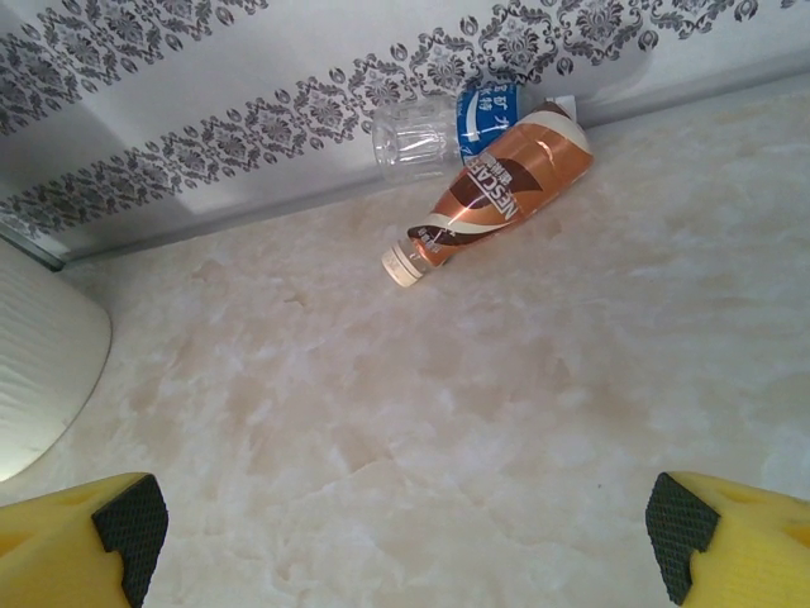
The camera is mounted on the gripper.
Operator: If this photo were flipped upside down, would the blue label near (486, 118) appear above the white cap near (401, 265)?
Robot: No.
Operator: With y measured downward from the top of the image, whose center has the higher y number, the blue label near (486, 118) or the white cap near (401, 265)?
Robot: The white cap.
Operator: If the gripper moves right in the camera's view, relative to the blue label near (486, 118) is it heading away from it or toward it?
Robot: Toward it.
